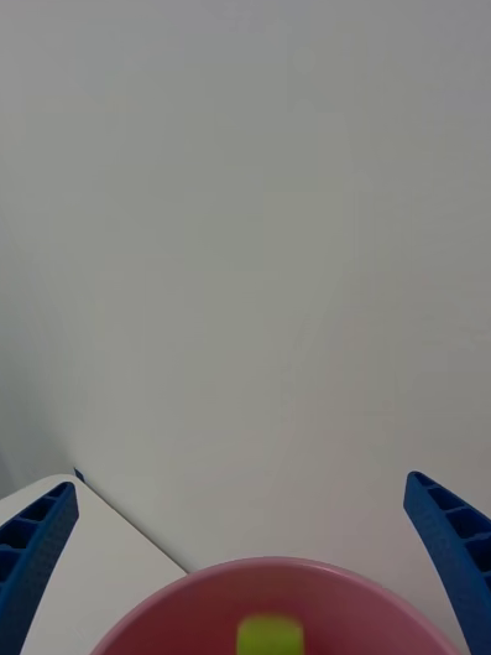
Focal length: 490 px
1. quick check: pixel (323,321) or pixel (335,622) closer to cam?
It's pixel (335,622).
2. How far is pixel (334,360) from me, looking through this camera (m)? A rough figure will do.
It's 0.29 meters away.
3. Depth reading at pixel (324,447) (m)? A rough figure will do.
Close to 0.32 meters.
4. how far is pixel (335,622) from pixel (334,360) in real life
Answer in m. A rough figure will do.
0.14 meters
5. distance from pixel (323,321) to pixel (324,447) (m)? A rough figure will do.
Straight line: 0.09 meters.
